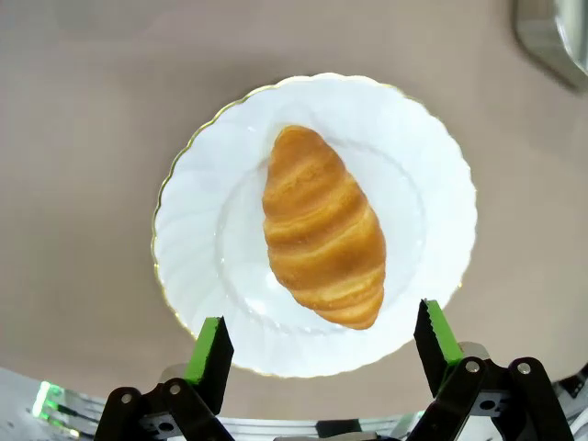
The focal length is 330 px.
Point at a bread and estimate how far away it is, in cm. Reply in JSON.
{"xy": [322, 225], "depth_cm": 17.4}
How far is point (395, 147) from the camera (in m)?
0.195
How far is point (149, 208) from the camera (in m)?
0.198
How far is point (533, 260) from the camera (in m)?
0.273
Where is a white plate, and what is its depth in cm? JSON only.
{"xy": [409, 167], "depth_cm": 20.2}
